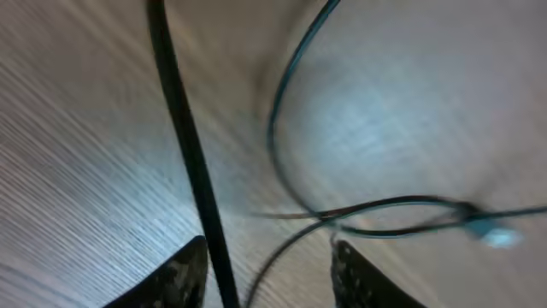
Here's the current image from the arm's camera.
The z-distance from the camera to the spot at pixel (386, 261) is 7 in.
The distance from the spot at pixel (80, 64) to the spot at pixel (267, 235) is 5 in.
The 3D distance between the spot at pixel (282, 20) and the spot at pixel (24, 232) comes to 7 in.
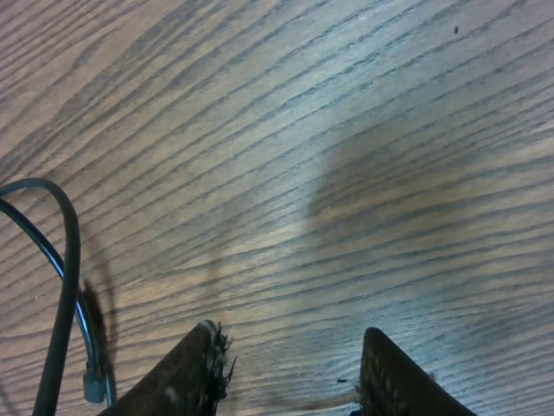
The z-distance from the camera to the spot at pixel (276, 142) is 7 in.
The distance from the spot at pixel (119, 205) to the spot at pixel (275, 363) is 5 in.
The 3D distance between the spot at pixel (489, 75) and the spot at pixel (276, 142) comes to 4 in.
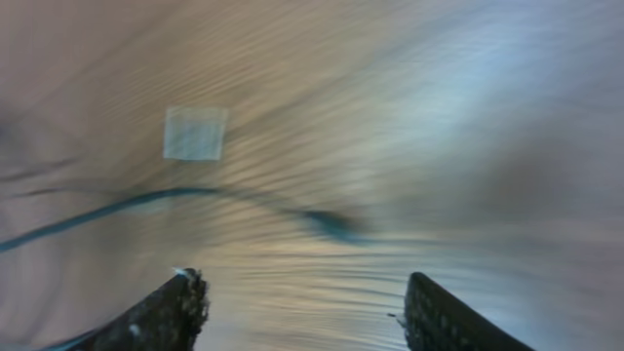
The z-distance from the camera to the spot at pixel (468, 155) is 7 in.
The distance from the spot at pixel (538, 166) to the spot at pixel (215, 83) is 9 in.
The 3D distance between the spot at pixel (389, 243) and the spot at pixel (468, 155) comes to 3 in.
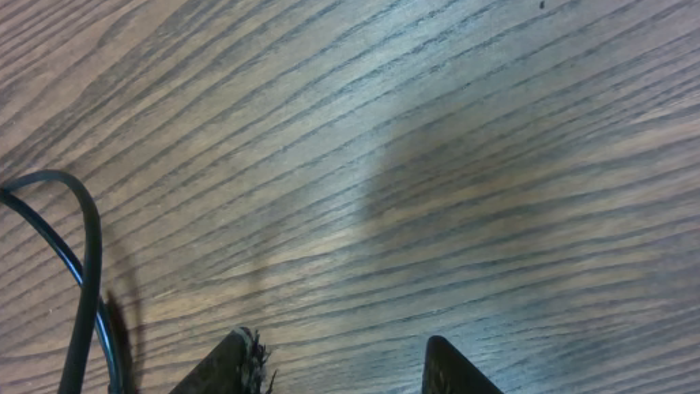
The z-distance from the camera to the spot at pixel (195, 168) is 8 in.
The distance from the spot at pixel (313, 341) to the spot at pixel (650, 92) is 6 in.
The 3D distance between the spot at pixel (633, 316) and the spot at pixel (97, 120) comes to 9 in.
